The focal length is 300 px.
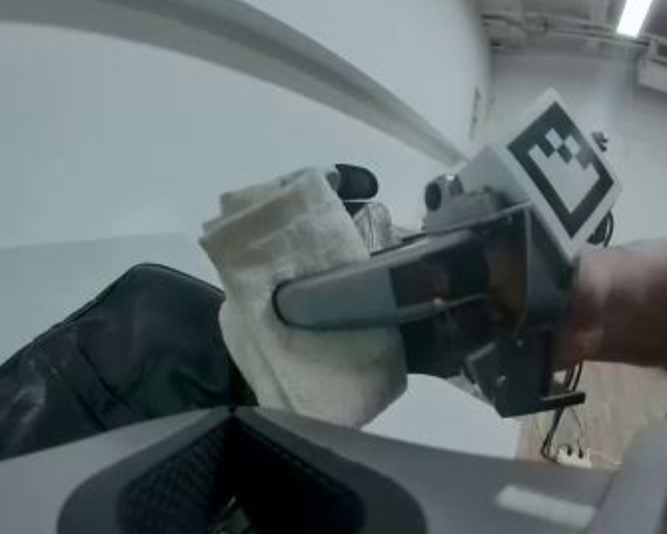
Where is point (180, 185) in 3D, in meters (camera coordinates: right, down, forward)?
(-0.472, -0.268, 0.850)

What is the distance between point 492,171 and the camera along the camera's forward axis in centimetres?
15.0

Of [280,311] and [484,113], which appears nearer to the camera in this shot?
[280,311]

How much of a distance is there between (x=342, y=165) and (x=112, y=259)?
1106 mm

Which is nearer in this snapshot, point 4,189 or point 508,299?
point 508,299

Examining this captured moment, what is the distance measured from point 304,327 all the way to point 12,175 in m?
0.816

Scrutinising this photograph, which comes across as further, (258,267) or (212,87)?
(212,87)

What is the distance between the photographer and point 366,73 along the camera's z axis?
4.097 feet

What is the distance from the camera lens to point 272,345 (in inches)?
6.35

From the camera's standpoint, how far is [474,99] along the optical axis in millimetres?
2896

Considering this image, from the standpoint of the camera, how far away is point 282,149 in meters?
1.167

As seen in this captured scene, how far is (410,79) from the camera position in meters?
1.611

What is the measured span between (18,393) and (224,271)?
0.214m

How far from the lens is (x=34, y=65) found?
1.295ft

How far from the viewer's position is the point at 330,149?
142.3cm

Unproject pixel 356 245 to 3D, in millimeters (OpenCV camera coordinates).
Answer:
(13, -12, 174)

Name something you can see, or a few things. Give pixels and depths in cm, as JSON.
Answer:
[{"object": "backpack", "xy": [82, 381], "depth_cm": 18.4}, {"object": "cloth", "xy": [324, 369], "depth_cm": 16.3}]

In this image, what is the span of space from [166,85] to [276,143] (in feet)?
1.629
